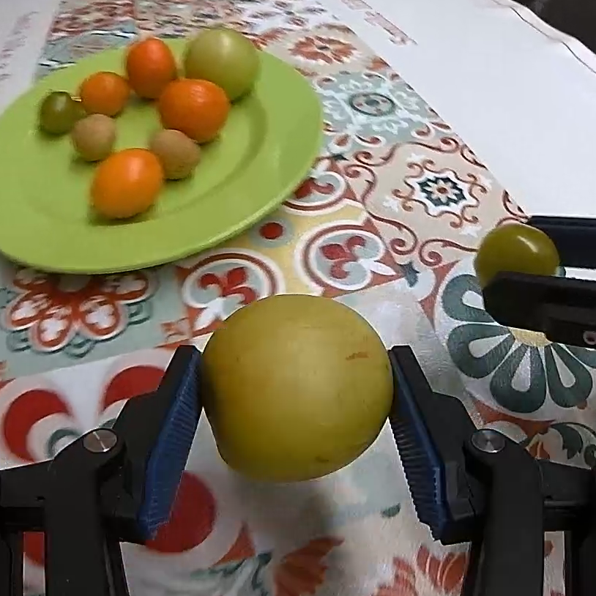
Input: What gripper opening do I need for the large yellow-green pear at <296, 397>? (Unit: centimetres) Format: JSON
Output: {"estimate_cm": 4.6}
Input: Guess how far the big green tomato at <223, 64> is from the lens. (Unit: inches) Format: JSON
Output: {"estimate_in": 10.0}
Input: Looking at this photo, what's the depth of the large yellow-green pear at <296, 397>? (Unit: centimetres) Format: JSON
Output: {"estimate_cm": 9.4}
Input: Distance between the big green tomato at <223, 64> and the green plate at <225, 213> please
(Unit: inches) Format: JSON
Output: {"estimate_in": 4.2}
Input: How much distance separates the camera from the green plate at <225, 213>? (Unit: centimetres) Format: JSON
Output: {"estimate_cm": 20.3}
